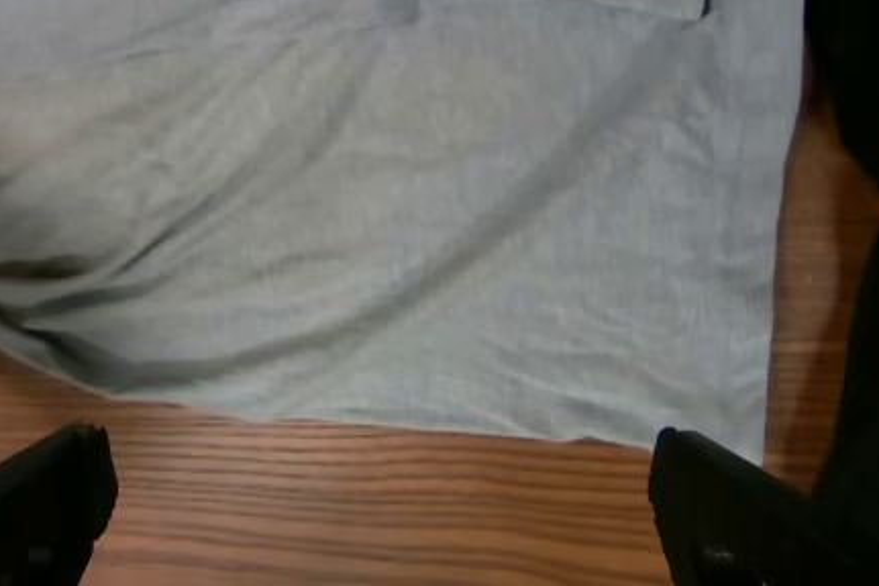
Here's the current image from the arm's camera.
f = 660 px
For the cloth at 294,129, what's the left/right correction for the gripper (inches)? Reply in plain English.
1.5 inches left, roughly.
